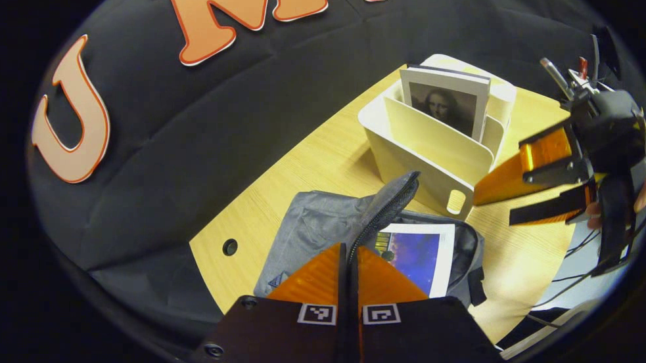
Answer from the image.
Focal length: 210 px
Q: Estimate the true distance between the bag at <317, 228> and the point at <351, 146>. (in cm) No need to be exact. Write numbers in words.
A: twenty-nine centimetres
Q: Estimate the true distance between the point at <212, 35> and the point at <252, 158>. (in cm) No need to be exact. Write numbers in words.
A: thirty-eight centimetres
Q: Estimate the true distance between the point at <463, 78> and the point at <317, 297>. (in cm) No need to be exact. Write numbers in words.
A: thirty-seven centimetres
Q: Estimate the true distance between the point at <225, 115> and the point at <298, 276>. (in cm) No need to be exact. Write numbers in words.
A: forty-four centimetres
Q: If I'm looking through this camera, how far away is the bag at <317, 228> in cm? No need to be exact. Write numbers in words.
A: forty-one centimetres
